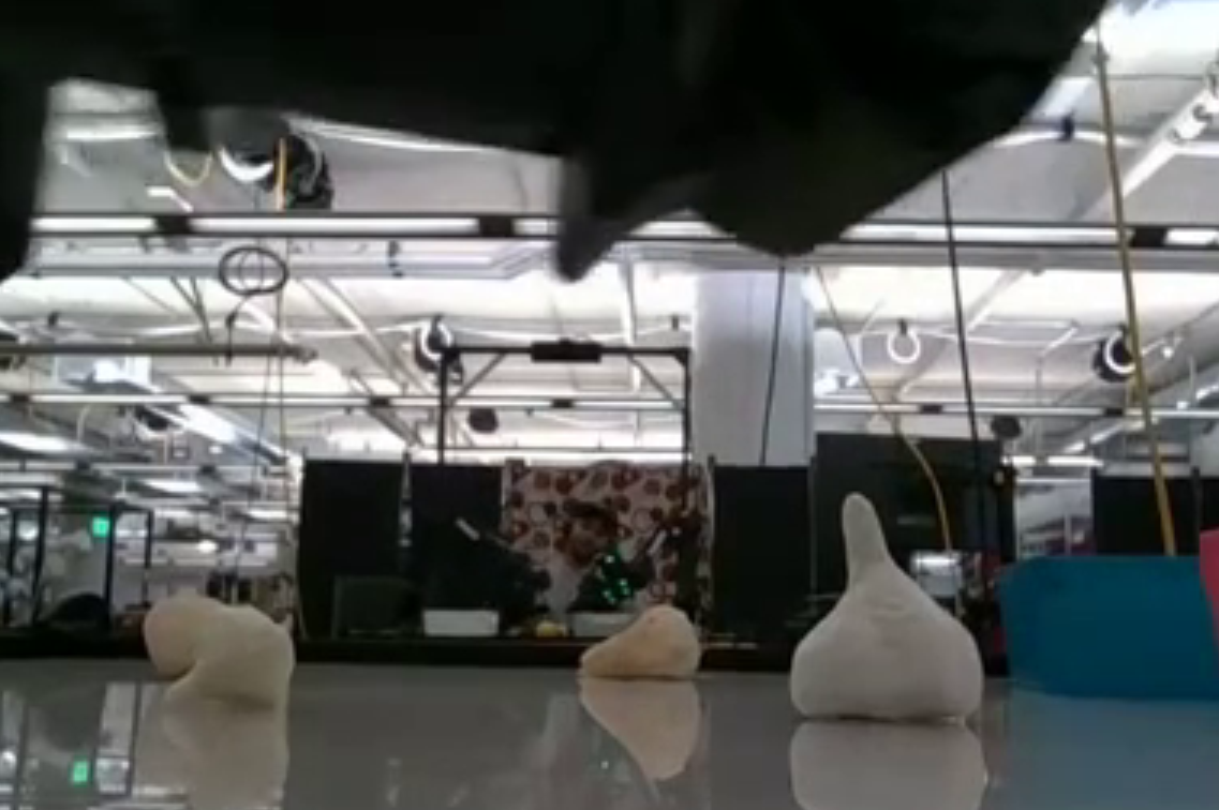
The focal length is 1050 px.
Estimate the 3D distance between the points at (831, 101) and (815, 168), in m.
0.017
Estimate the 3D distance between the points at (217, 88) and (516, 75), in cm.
4.8
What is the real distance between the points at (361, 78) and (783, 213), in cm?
8.2
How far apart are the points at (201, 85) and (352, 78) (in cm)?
2.4
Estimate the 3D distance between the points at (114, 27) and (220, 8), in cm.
1.6
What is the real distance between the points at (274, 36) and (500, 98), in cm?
3.4
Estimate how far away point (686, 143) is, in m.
0.168
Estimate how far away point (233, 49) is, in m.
0.156
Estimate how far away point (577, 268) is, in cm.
18.5
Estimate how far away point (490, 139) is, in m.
0.179
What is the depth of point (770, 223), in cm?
20.7
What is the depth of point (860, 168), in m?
0.182
